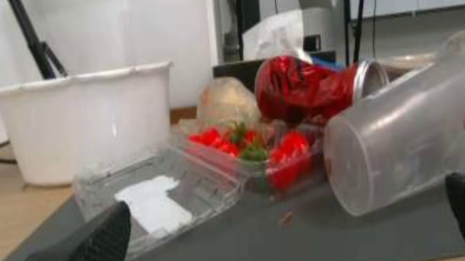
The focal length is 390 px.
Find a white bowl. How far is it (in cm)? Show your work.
Location: (68, 125)
Opposite edges: (9, 139), (168, 115)
Apparent size = √((168 - 9)² + (139 - 115)²) = 161 px
Physical size ≈ 18.1 cm
Distance from the camera = focal length × physical size / apparent size = 390 × 18.1 / 161 = 43.8 cm
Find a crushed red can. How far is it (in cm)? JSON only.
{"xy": [297, 91], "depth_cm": 38.6}
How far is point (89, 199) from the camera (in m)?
0.361
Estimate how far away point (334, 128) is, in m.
0.273
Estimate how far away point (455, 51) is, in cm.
28.8
